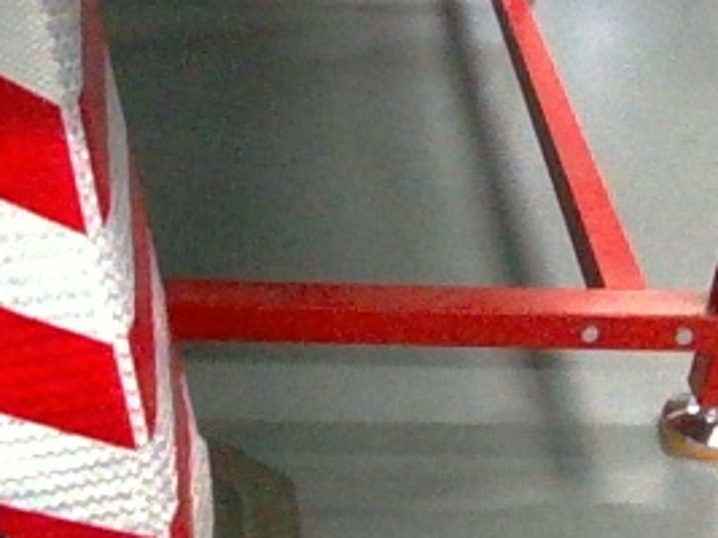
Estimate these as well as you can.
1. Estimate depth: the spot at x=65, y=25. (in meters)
0.496 m
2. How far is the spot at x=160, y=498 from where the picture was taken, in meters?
0.606 m
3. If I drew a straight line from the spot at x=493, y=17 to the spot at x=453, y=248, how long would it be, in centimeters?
84.2 cm
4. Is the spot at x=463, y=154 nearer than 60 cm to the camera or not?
Nope
